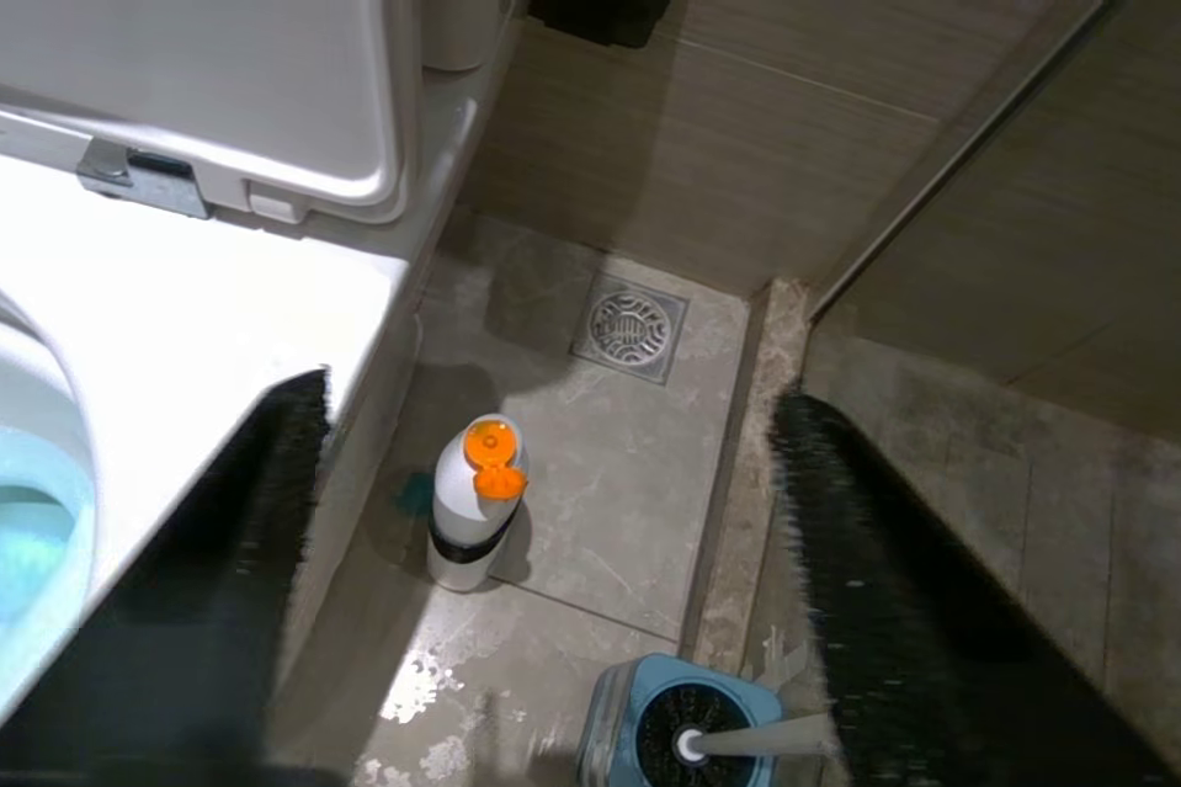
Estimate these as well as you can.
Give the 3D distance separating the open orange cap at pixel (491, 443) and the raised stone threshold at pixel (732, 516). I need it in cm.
Close to 32 cm.
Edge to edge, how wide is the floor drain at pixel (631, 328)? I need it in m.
My estimate is 0.10 m.
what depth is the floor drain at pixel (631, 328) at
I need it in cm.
81 cm from the camera.
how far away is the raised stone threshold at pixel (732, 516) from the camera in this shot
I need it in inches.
Maybe 28 in.
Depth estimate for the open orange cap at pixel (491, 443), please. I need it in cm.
Close to 47 cm.
